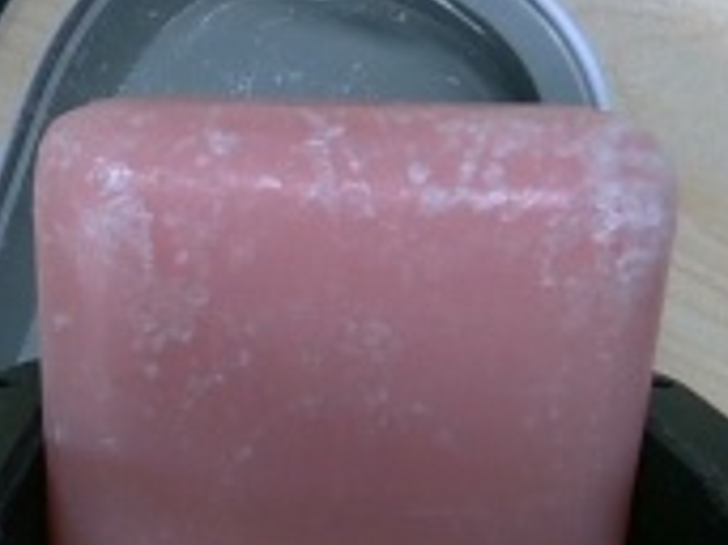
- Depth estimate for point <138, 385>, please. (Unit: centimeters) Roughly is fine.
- about 7 cm
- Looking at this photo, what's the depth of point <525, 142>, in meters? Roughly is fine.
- about 0.07 m
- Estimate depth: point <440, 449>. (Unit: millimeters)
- about 76 mm
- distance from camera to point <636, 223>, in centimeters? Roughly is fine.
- about 7 cm
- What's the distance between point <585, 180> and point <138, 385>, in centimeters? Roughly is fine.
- about 4 cm
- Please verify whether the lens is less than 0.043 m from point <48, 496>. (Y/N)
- N
